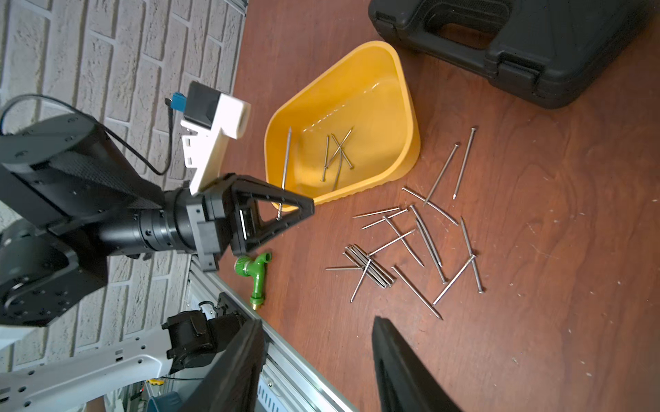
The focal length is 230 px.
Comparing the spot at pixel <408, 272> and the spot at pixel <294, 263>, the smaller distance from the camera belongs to the spot at pixel <408, 272>.
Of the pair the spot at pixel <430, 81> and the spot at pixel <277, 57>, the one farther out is the spot at pixel <277, 57>.
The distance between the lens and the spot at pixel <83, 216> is 18.2 cm.
